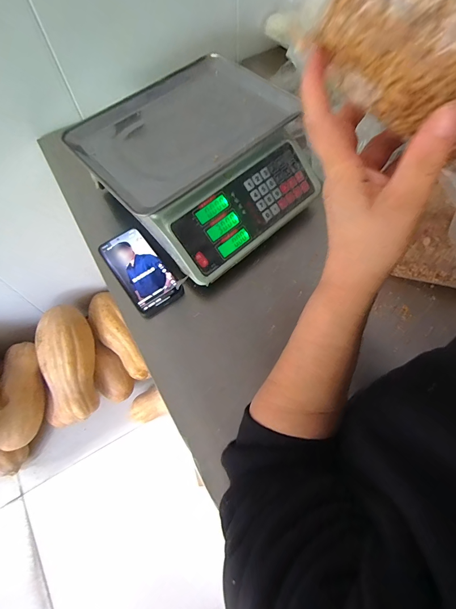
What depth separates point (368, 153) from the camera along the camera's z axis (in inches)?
9.12

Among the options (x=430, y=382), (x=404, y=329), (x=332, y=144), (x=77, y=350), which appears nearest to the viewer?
(x=332, y=144)

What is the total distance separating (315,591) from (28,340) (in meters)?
1.221

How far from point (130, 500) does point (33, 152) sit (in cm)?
124.4

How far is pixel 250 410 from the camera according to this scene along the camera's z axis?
267 millimetres

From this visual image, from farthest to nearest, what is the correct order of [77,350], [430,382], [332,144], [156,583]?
[156,583], [77,350], [430,382], [332,144]

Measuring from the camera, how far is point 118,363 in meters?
1.168

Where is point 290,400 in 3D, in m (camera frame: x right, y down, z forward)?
(0.045, 0.069, 0.239)

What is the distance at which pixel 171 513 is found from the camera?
1352mm

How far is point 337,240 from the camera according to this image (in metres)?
0.207

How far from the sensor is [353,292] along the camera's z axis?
0.691 feet

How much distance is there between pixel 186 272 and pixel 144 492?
3.910ft

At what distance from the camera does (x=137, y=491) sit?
4.412 ft

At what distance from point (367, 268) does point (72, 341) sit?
1013 mm

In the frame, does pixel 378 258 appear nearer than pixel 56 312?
Yes

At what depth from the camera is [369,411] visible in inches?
8.83

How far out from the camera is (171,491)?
1400 millimetres

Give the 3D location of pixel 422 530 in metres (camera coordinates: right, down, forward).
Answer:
(0.080, 0.093, 0.138)

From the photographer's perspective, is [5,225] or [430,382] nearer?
[430,382]

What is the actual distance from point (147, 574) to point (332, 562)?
1.397 meters

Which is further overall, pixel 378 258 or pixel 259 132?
pixel 259 132

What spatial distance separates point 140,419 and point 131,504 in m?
0.428

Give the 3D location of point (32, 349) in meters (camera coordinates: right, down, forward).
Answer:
(-0.639, 0.147, 1.092)
